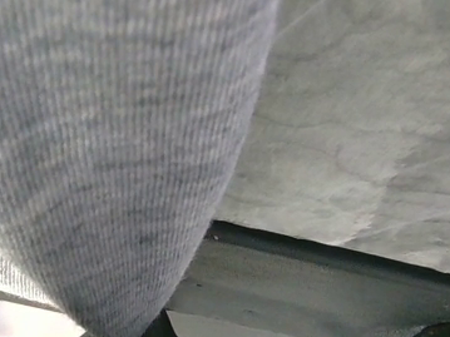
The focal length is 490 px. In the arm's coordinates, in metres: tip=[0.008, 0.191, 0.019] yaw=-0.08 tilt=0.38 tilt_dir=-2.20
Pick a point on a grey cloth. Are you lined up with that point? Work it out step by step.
Grey cloth: pixel (1, 114)
Where the gripper would land: (143, 275)
Offset right in the image ≈ -0.013 m
Offset up in the image ≈ 0.094 m
Image right, in the arm's axes = (cos(yaw), sin(yaw)) = (cos(-0.08), sin(-0.08)) = (0.997, -0.080)
Image up, in the arm's axes = (-sin(yaw), cos(yaw)) = (0.080, 0.997)
Move = offset right * image right + offset up * image up = -0.013 * (0.997, -0.080) + 0.094 * (0.080, 0.997) = (-0.005, 0.095) m
New position = tip + move = (0.008, 0.191) + (-0.005, 0.095) = (0.003, 0.286) m
Distance to move = sqrt((-0.005)^2 + 0.095^2) = 0.095 m
Lined up (within 0.02 m)? 0.095 >= 0.02, so no
